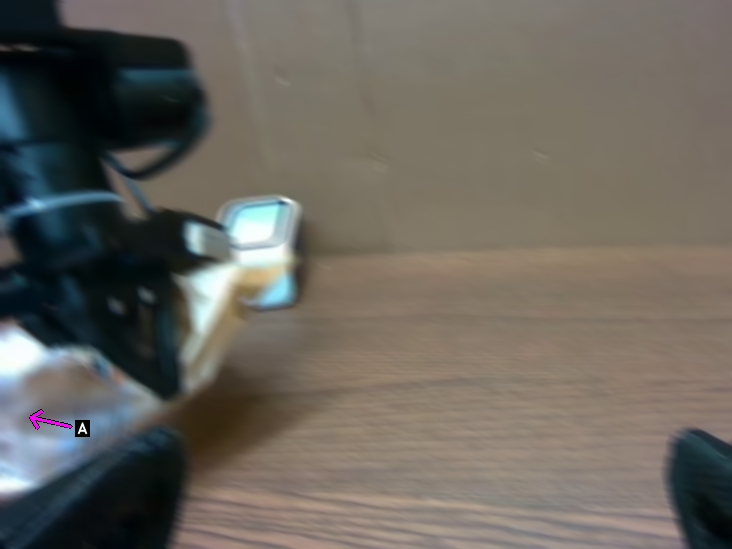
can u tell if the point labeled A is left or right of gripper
left
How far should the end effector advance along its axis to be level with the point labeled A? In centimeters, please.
13.0
